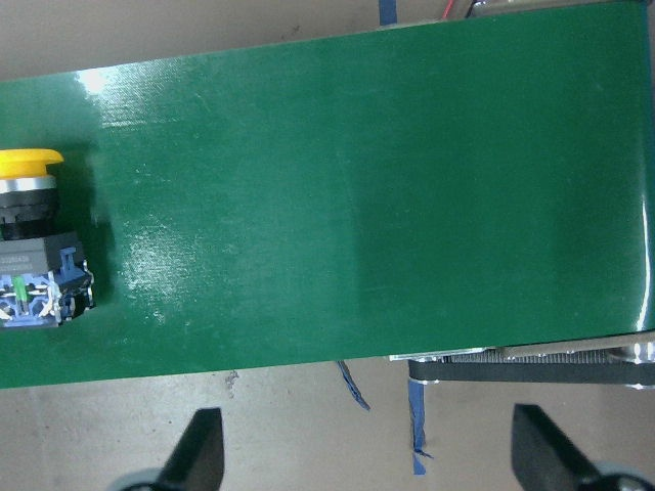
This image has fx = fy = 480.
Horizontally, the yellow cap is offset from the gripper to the left.
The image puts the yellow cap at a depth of 0.207m.
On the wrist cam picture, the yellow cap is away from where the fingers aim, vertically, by 0.088m up.
